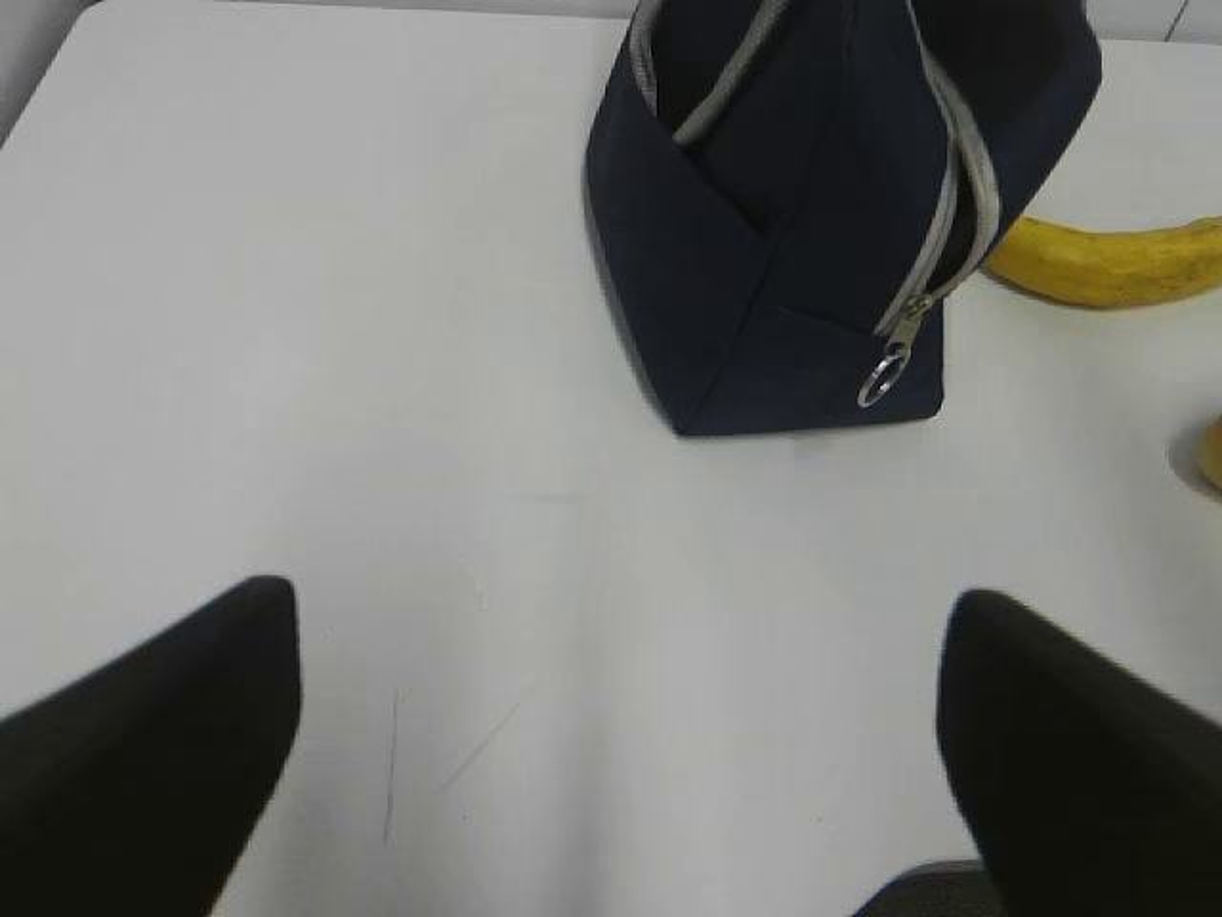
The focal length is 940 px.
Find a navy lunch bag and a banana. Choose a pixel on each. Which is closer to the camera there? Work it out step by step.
Navy lunch bag: pixel (808, 167), depth ≈ 33.9 cm
Banana: pixel (1072, 266), depth ≈ 49.5 cm
Comparison: 33.9 < 49.5
Closer: navy lunch bag
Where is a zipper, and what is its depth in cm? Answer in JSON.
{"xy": [969, 157], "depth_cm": 31.9}
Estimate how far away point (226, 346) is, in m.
0.47
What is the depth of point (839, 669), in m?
0.38
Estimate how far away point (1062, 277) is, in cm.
50.0
